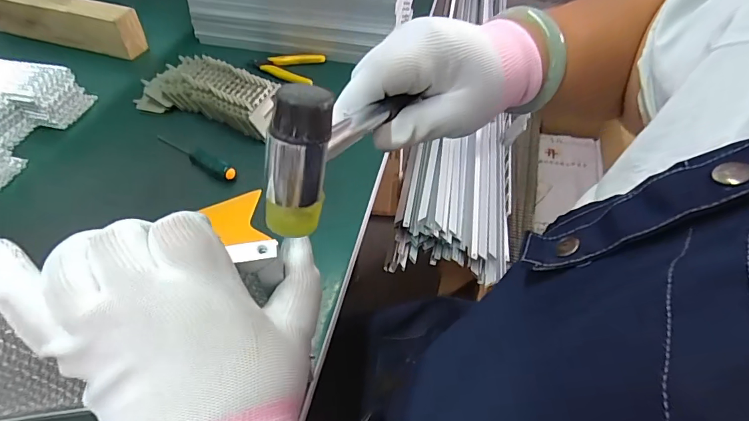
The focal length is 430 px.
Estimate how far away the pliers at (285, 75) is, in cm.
69.3
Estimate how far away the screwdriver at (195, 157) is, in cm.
53.1
